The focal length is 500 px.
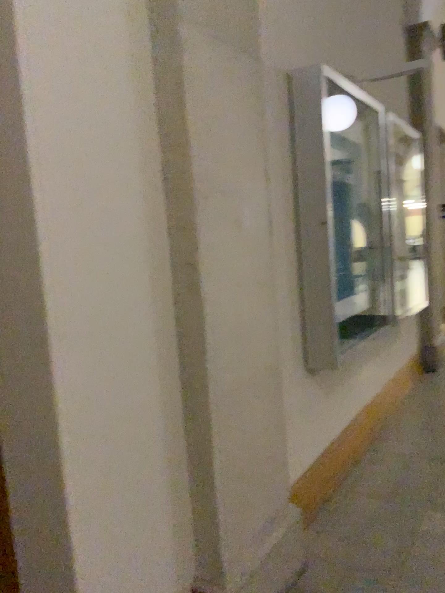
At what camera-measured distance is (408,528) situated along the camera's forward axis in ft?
7.59

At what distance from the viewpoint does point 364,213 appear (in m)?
3.34

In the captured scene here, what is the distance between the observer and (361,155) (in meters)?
3.30

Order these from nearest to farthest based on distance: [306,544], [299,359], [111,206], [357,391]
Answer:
1. [111,206]
2. [306,544]
3. [299,359]
4. [357,391]

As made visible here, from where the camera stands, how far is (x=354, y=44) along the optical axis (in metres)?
3.54

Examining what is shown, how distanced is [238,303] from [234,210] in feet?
1.12

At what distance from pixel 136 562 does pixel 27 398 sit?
63 centimetres

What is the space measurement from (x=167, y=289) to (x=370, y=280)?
7.21ft

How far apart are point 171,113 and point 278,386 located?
1236mm

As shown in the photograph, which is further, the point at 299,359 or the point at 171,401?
the point at 299,359

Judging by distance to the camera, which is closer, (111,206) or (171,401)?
(111,206)

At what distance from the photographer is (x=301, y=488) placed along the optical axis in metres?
2.55

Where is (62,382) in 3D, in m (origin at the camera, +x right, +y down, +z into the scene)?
(-0.40, 0.23, 1.26)

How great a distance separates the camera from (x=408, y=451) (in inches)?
123

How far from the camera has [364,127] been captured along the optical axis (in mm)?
3314

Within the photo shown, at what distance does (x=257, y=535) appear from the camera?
74.4 inches

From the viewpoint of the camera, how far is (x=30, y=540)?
52.1 inches

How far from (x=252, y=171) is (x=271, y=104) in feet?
1.88

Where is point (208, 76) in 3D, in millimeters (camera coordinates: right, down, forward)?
(-44, -721, 1675)

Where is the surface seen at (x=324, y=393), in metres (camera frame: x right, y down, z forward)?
(0.61, 0.62, 2.96)

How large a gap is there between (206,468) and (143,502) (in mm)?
237

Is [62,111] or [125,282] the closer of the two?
[62,111]

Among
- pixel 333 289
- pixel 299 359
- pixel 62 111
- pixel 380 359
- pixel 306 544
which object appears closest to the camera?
pixel 62 111
